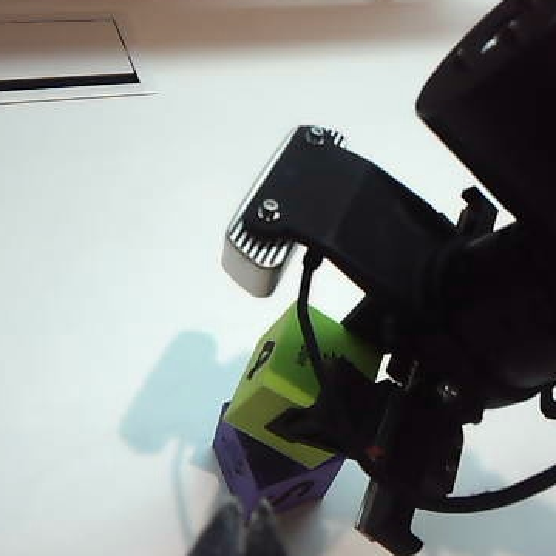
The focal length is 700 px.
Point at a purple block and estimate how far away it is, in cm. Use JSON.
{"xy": [258, 473], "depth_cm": 35.1}
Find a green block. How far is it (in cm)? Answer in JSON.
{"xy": [278, 380], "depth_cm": 31.1}
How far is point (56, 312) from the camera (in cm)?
44.3
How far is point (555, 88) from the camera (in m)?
0.178
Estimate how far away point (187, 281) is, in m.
0.481
